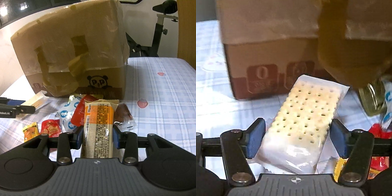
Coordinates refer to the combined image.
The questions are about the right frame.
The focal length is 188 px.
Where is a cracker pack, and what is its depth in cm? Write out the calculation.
Position in the image: (300, 124)
Edge pixels: (276, 114), (327, 134)
Apparent size = √((327 - 276)² + (134 - 114)²) = 55 px
Real size ≈ 4.4 cm
Distance = focal length · real size / apparent size = 188 · 4.4 / 55 = 15.0 cm
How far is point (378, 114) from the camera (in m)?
0.221
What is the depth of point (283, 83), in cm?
21.4
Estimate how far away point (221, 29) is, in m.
0.152
